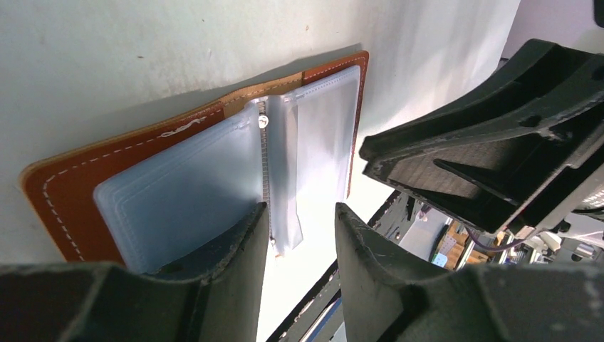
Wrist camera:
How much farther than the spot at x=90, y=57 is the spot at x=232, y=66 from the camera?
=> 3.4cm
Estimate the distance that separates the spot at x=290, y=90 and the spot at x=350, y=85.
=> 4.1cm
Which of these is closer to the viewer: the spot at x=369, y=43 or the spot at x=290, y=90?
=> The spot at x=290, y=90
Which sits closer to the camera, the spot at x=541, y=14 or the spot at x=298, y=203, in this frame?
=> The spot at x=298, y=203
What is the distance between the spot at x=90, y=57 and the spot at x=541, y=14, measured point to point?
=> 67.8cm
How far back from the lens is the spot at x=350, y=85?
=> 15.7cm
